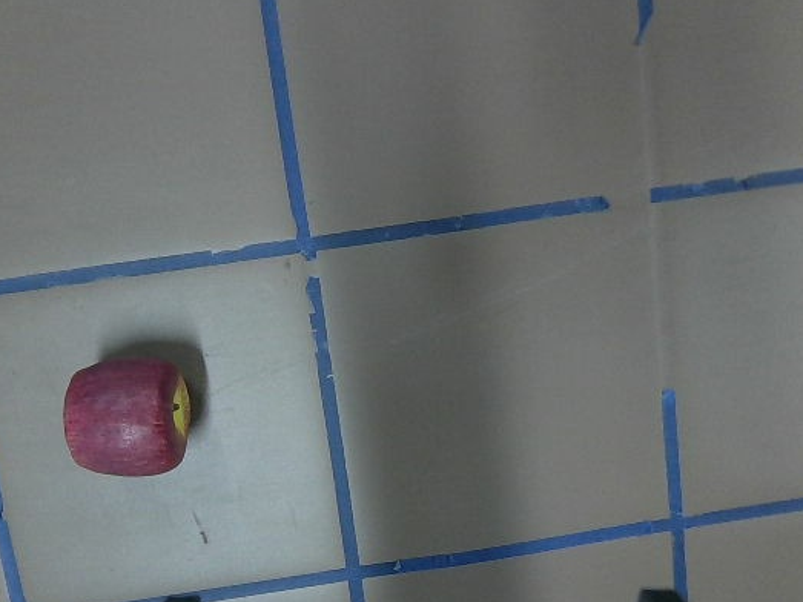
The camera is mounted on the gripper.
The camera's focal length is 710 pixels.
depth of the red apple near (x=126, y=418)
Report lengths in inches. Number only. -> 16.6
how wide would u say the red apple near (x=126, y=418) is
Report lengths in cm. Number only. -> 7.7
